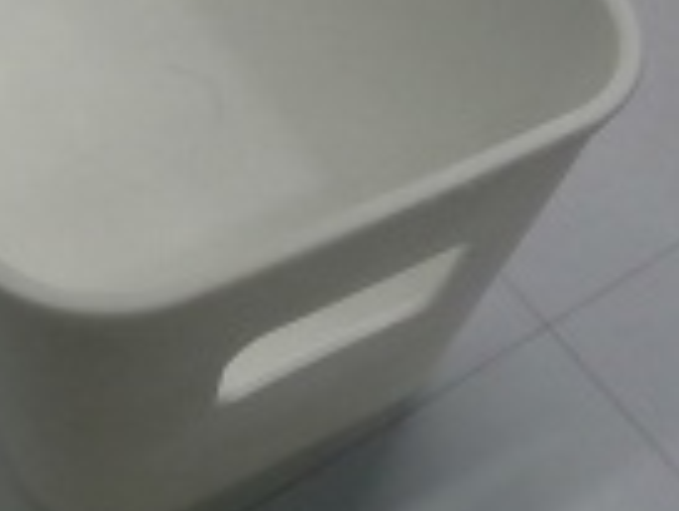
Prompt: How far away from the viewer does pixel (x=567, y=7) sit (millimeters)?
Response: 160 millimeters.

Prompt: How distant is pixel (x=52, y=37) from pixel (x=582, y=240) (millimeters)?
Response: 134 millimeters.

Prompt: How far is pixel (x=161, y=439) from me, looking through this camera (millimeters)?
Response: 153 millimeters.

Prompt: What is the distance between the camera and pixel (x=582, y=240) (millimeters)?
Response: 251 millimeters.

